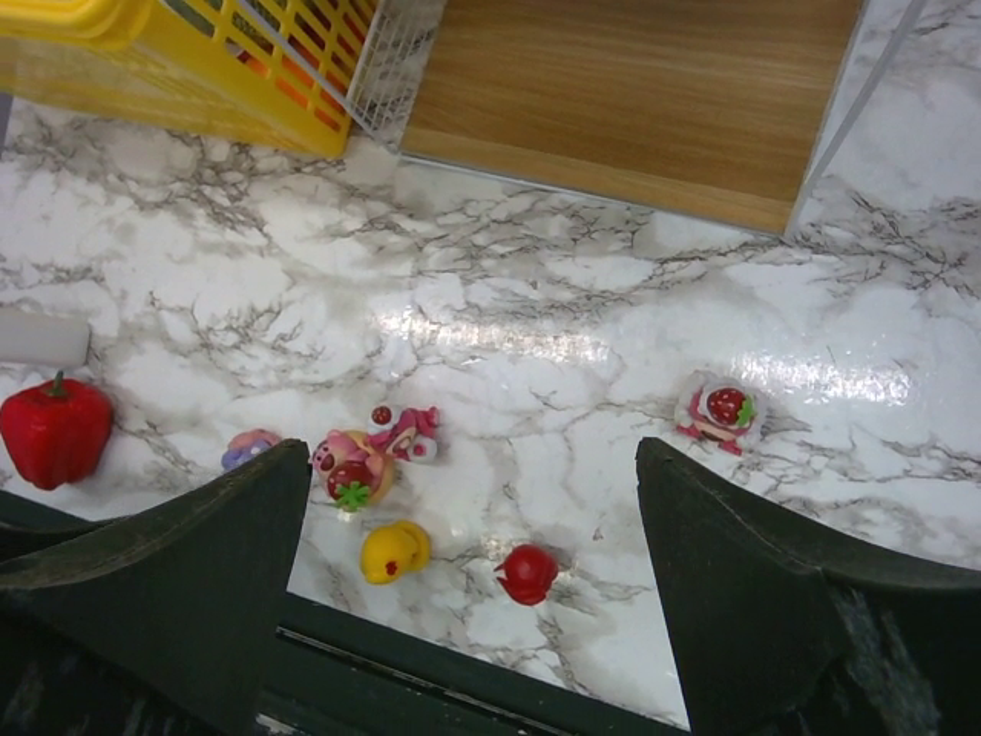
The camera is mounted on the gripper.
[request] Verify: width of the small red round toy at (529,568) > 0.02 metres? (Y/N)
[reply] Y.
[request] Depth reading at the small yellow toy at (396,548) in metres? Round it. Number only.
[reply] 0.41
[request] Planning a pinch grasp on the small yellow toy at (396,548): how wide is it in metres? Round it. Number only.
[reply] 0.03
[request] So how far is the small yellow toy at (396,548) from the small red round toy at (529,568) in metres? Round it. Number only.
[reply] 0.09
